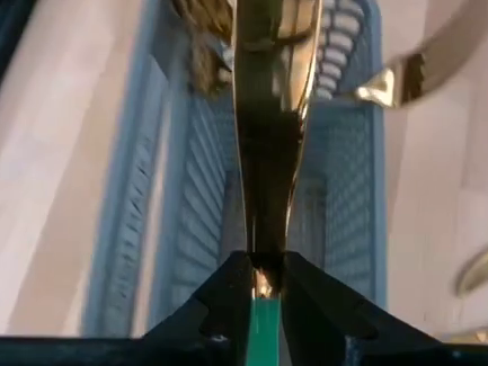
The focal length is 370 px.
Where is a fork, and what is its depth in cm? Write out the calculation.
Position in the image: (417, 72)
Edges: (416, 49), (442, 85)
Size in the image = √((442 − 416)² + (85 − 49)²) = 44 px
True size ≈ 4.1 cm
Depth = focal length × true size / size in the image = 370 × 4.1 / 44 = 34.5 cm
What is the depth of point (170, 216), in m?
0.15
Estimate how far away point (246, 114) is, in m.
0.09
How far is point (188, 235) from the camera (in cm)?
17.6
